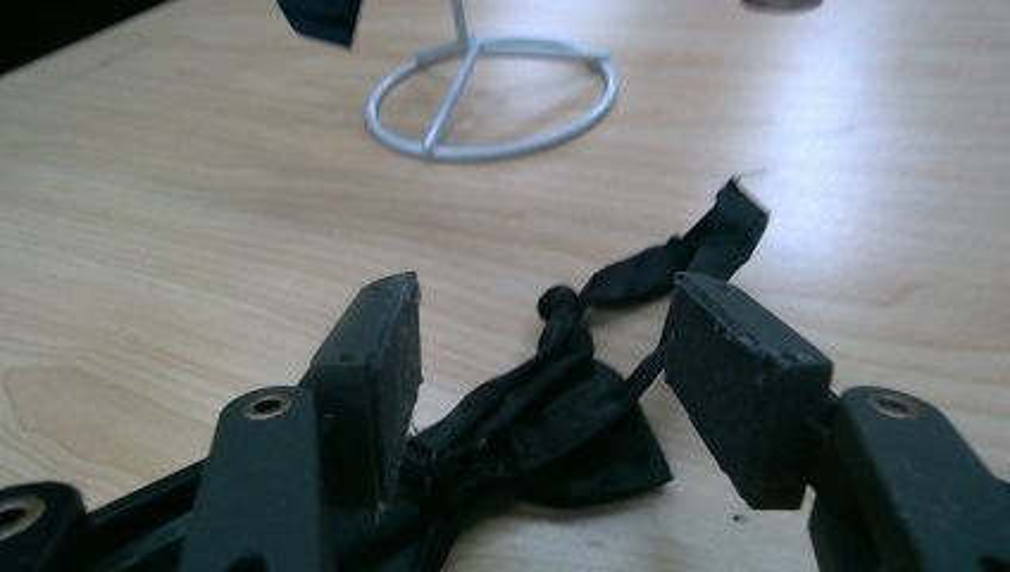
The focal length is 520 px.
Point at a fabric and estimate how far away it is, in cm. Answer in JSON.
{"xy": [544, 439], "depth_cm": 12.3}
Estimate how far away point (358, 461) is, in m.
0.07
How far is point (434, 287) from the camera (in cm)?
18.7
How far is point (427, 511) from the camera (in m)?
0.12
